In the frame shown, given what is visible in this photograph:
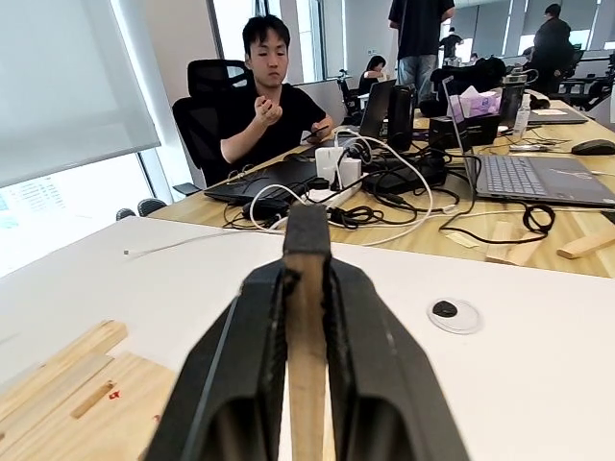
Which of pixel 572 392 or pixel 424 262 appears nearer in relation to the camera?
pixel 572 392

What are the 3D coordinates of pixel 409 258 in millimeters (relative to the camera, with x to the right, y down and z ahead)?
(156, 17, 439)

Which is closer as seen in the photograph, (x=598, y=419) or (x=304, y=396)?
(x=304, y=396)

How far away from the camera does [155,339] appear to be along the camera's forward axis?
354 millimetres

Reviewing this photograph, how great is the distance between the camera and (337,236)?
0.544 meters

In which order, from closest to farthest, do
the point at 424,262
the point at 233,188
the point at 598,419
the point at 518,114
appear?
the point at 598,419
the point at 424,262
the point at 233,188
the point at 518,114

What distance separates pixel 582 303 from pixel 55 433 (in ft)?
1.779

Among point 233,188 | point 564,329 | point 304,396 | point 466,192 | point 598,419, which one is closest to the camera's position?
point 304,396

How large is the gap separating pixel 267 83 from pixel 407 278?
45.28 inches

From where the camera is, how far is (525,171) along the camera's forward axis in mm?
697

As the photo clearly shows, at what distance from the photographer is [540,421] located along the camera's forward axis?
0.763ft

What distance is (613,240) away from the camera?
430mm

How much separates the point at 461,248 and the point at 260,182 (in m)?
0.536

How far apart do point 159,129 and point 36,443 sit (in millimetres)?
1828

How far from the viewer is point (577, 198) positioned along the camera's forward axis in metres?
0.555

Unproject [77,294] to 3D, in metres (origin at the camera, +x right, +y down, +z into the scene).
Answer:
(-0.355, 0.073, 0.452)

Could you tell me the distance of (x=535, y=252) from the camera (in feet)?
1.417

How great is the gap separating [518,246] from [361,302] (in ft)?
1.574

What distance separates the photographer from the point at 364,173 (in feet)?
2.598

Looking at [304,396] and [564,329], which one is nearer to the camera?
[304,396]

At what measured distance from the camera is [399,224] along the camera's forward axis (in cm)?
55.7

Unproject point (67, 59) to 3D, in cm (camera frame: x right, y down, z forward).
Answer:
(-114.9, -90.7, 138.3)

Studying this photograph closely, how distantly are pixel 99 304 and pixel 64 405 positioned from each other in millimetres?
188
